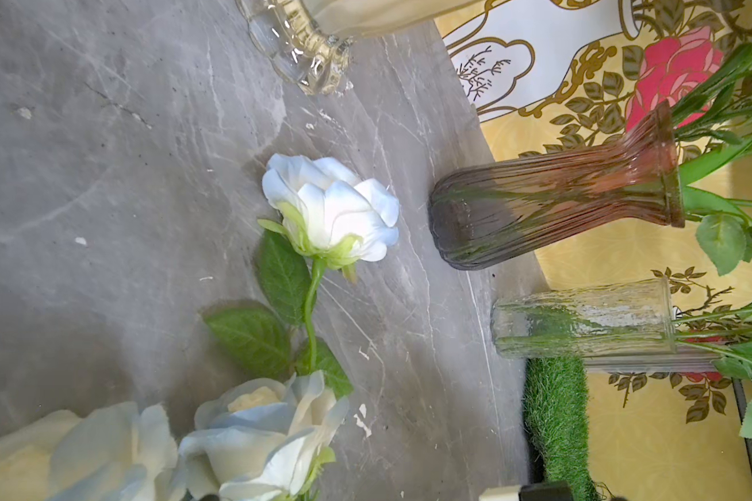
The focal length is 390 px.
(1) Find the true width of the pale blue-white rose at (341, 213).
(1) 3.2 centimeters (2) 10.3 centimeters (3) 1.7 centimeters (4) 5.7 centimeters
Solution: (4) 5.7 centimeters
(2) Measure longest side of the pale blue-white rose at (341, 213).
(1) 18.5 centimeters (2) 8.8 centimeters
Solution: (2) 8.8 centimeters
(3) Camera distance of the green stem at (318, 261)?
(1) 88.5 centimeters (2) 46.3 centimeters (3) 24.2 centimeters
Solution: (3) 24.2 centimeters
